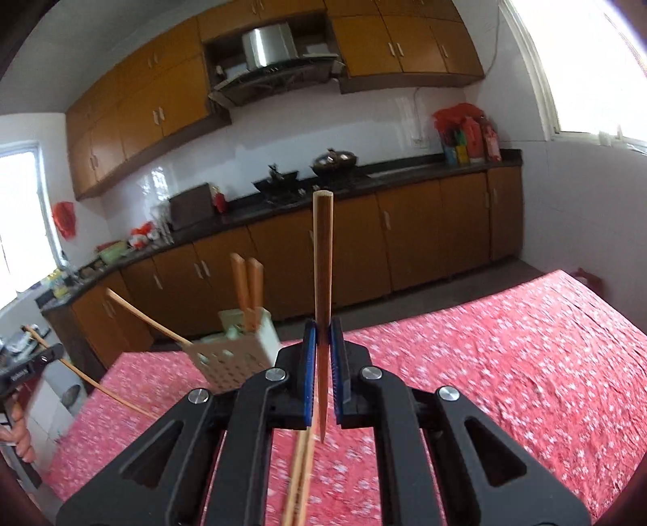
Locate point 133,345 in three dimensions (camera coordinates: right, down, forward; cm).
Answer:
(-141.4, 61.3, 139.4)

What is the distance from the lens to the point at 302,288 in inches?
60.45

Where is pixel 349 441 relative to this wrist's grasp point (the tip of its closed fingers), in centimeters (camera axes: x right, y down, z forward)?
(3.2, 18.7, 12.5)

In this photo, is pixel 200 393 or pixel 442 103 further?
pixel 442 103

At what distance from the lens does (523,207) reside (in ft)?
4.496

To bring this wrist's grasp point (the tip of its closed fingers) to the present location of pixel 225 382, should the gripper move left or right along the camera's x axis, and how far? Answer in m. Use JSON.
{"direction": "left", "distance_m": 0.147}

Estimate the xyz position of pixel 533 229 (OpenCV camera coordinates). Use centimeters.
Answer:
(152.9, -24.7, 132.4)

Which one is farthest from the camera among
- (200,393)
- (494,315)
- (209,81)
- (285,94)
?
(285,94)

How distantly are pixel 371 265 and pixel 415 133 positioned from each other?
3.803ft

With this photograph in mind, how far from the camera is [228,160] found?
5.719ft

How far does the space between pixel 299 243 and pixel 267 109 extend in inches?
43.91

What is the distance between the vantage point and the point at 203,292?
1.511 metres

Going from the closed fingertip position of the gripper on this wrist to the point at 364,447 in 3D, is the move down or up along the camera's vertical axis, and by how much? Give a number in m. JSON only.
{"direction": "down", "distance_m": 0.188}

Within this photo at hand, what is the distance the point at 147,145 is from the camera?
131.1 centimetres

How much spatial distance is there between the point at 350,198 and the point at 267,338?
115.4cm

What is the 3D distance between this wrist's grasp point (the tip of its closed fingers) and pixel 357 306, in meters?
1.562

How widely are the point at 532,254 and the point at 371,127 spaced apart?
1.585m

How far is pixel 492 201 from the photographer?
1.352 m

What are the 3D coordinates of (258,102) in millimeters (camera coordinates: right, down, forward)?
(-500, -1235, 1592)

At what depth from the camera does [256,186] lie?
59.92 inches

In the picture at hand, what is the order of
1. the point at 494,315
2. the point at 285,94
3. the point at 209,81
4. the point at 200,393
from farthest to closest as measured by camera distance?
1. the point at 285,94
2. the point at 209,81
3. the point at 494,315
4. the point at 200,393

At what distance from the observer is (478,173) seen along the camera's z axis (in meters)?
1.292

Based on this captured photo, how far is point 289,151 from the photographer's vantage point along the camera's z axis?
174.3cm

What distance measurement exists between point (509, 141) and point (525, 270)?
3.171 feet

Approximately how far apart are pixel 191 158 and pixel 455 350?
6.988ft

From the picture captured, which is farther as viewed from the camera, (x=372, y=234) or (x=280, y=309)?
(x=280, y=309)

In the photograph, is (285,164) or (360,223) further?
(285,164)
